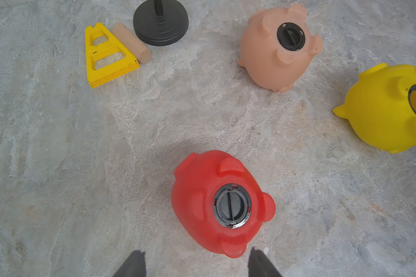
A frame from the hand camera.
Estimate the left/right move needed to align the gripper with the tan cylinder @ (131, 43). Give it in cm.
With respect to the gripper tips, the lateral displacement of the tan cylinder @ (131, 43) is 12.2 cm left.
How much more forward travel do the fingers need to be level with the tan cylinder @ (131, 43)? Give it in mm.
Along where the gripper points, the separation between its tips and the tan cylinder @ (131, 43) is 360 mm.
